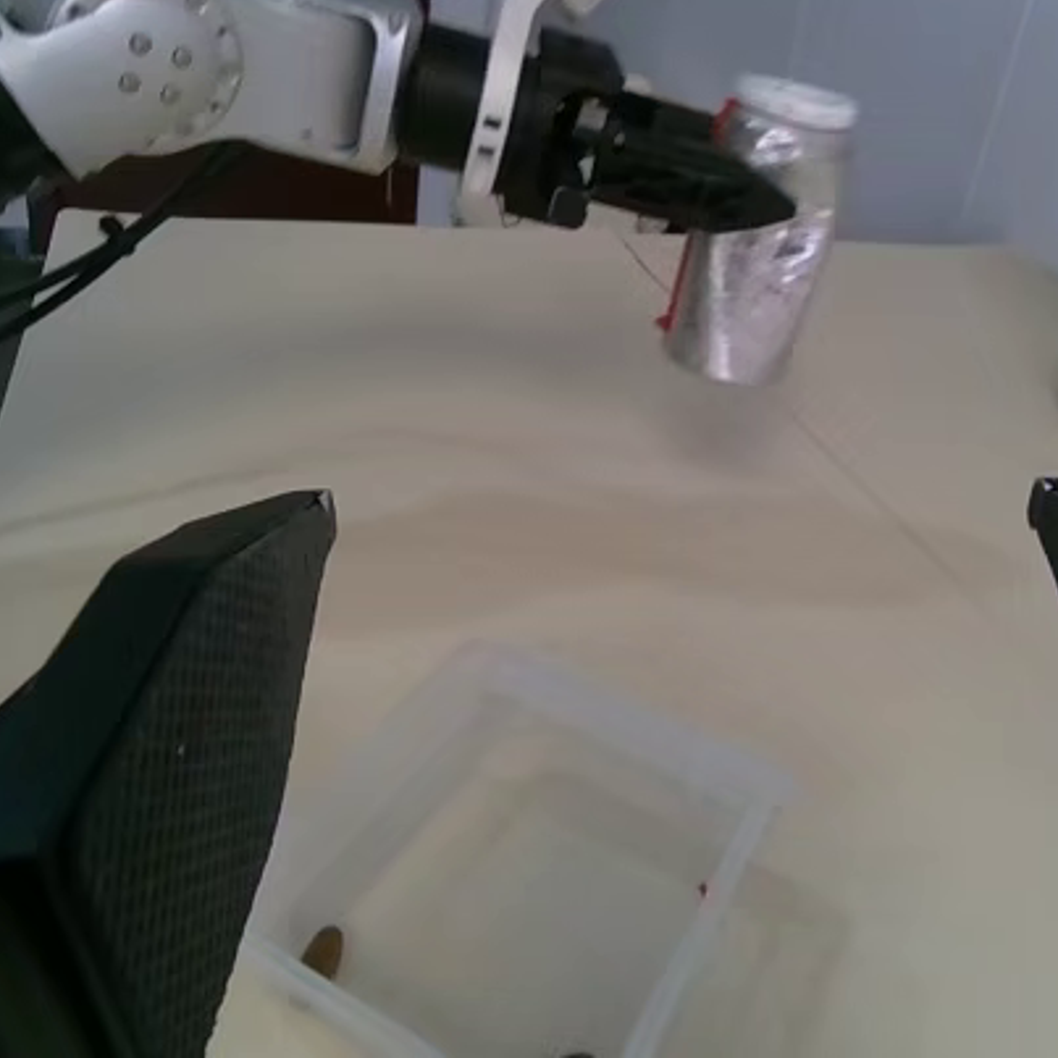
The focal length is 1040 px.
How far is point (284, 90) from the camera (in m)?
0.328
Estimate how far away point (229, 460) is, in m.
0.449
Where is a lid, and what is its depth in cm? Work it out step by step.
Pixel: (809, 106)
Endpoints: (737, 86), (854, 119)
Apparent size = sqrt((854 - 737)^2 + (119 - 86)^2) = 122 px
Physical size ≈ 4.3 cm
Distance = focal length * physical size / apparent size = 1040 * 4.3 / 122 = 36.7 cm
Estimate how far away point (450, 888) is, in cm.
28.1
